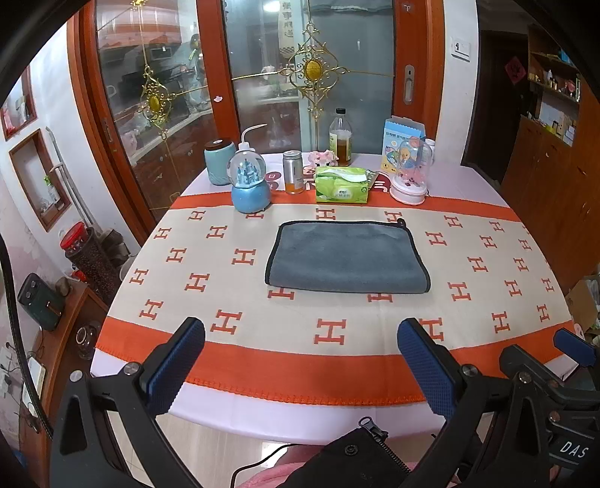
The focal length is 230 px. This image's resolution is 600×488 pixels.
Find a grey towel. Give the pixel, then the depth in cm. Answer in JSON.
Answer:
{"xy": [346, 257], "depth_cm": 43.9}

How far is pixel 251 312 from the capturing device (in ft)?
1.261

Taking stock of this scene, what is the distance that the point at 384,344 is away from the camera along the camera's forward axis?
0.326 metres

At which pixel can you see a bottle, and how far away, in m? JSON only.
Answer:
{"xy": [341, 139], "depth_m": 0.669}

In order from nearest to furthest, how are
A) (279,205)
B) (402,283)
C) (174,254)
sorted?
(402,283) → (174,254) → (279,205)

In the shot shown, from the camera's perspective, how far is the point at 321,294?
400mm

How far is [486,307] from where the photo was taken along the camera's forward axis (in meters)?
0.339

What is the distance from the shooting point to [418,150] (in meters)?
0.485

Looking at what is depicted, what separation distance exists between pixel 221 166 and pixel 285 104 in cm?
37.0

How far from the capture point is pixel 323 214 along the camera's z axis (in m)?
0.556

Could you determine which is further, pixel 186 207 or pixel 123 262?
pixel 123 262

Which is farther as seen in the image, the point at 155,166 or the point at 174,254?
the point at 155,166

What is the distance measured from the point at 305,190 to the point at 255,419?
566mm

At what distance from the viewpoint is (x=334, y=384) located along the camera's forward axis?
0.290 m

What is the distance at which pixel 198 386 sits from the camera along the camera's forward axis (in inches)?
11.45

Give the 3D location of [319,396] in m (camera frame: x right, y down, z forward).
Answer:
(0.030, 0.200, 0.279)

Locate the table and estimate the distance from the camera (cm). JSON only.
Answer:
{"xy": [262, 408], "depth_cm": 27.1}

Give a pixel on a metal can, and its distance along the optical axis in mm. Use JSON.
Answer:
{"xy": [292, 171], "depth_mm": 585}

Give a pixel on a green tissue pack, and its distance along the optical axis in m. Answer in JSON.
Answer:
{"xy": [342, 186], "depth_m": 0.544}

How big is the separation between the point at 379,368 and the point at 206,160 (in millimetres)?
714

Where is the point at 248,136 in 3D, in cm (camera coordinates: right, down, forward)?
(-20.7, -48.8, 85.8)

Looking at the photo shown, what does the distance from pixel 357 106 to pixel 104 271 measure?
1.661 meters

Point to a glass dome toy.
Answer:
[410,174]
